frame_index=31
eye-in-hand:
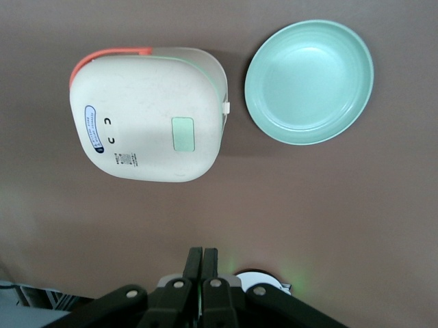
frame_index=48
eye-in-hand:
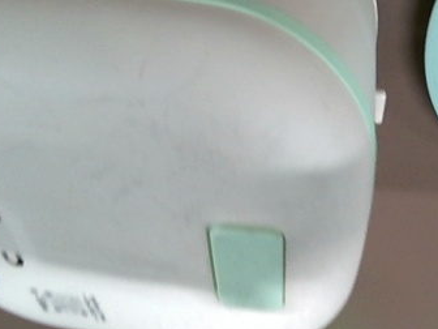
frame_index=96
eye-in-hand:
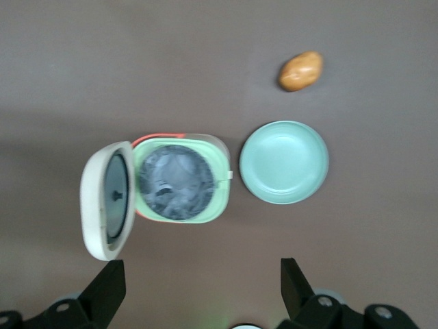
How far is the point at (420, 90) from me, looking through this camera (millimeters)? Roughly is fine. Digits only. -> 584
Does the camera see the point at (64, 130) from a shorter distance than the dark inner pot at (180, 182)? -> nope
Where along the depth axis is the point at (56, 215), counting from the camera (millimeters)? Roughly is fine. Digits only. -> 709
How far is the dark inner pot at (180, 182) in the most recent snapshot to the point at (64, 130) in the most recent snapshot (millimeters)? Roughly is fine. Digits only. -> 389
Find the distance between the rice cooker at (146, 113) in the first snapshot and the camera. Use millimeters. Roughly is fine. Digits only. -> 306
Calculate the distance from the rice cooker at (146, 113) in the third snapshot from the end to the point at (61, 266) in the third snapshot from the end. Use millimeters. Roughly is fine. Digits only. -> 725
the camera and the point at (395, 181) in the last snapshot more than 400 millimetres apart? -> yep
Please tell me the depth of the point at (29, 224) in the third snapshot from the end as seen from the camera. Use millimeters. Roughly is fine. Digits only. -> 712
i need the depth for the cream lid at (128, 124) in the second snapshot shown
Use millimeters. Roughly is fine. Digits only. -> 149
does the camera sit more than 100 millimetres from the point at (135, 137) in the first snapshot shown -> yep
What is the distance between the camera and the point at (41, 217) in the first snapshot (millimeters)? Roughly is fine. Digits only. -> 691
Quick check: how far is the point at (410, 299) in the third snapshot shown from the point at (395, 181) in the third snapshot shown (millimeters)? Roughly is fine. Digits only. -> 333
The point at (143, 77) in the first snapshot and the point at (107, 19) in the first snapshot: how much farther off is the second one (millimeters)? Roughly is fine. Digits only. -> 144
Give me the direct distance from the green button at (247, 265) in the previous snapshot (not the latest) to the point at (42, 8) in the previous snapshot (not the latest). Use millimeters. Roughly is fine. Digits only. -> 100
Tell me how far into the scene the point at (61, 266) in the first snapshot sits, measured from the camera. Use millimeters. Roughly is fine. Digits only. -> 787
